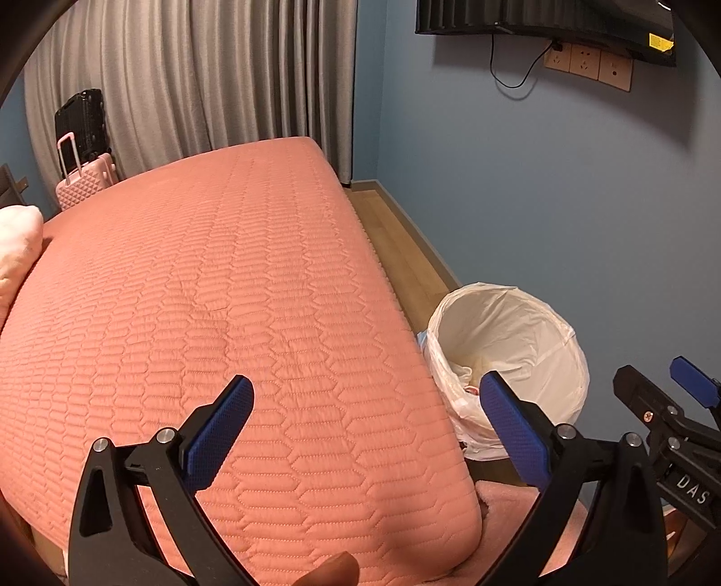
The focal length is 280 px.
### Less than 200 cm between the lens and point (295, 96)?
yep

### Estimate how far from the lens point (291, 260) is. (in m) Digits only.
0.451

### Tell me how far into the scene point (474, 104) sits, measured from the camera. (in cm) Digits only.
71.3

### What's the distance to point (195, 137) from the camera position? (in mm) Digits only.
1187

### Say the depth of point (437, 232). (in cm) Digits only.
116.8

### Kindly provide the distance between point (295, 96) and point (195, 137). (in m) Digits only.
0.628

